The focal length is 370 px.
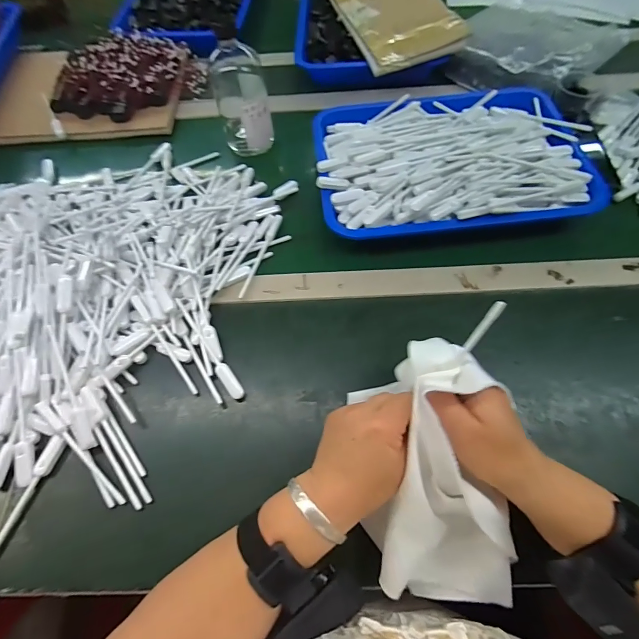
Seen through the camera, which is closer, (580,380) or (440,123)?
(580,380)

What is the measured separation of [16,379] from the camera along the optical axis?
39.8 cm

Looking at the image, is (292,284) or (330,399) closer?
(330,399)

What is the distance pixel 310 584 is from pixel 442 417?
163 mm

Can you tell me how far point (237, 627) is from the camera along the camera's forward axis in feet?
0.90

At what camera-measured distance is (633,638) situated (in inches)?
9.49

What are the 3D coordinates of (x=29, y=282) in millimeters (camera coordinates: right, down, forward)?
(-339, -44, 428)

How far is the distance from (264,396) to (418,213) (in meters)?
0.30

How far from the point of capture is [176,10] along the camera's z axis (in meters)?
0.75

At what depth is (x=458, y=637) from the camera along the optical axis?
0.857 ft

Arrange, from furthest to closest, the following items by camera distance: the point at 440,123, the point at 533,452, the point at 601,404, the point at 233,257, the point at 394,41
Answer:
the point at 394,41
the point at 440,123
the point at 233,257
the point at 601,404
the point at 533,452

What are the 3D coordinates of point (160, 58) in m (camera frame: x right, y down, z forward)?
(-0.288, -0.472, 0.663)

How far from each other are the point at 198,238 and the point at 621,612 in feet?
1.72

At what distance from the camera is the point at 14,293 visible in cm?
42.8

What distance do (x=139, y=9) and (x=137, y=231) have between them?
615mm

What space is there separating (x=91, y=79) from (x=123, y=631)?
788 mm

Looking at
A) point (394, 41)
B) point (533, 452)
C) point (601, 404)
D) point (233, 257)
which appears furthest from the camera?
point (394, 41)

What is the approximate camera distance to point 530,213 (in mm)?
480

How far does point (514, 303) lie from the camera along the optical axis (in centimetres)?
43.5

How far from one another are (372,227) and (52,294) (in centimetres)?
38.8

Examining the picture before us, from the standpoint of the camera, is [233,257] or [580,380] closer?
[580,380]

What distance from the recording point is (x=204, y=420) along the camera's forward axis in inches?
15.54

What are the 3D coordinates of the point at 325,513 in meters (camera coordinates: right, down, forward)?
(0.005, 0.146, 0.274)
